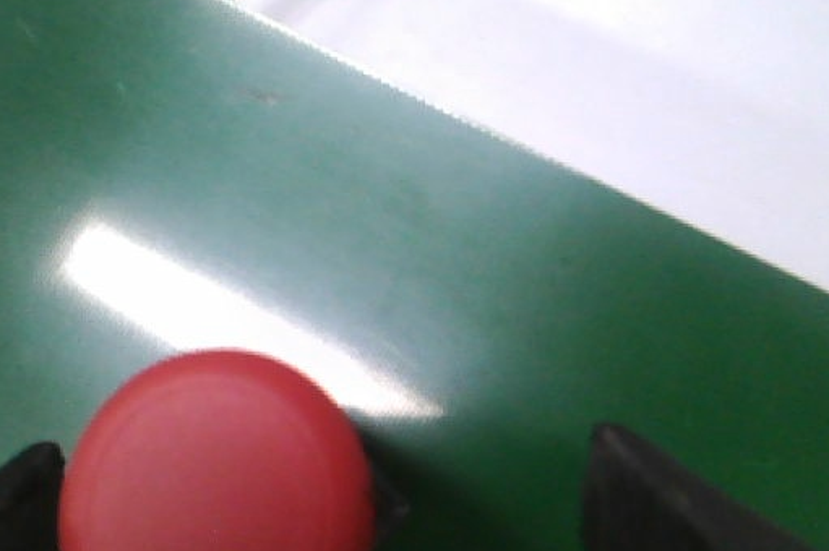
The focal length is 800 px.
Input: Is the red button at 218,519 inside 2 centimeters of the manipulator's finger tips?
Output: no
